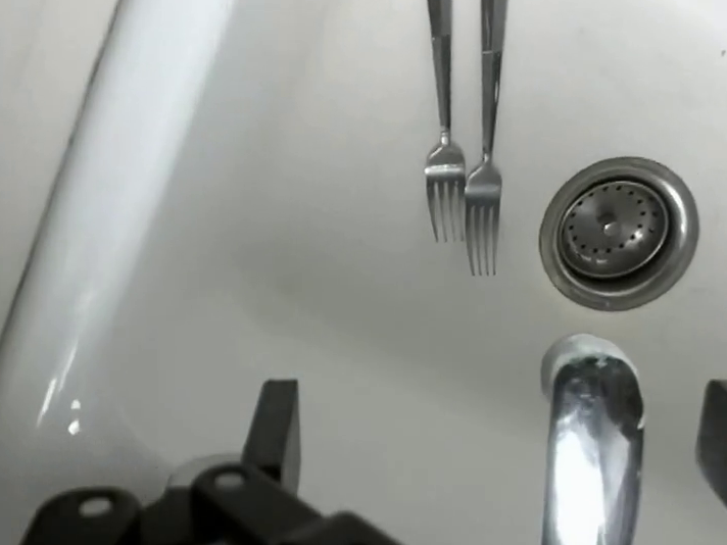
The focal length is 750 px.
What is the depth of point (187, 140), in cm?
34.4
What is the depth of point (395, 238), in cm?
54.0
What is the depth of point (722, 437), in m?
0.150
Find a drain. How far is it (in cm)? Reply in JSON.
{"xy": [620, 230], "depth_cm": 54.7}
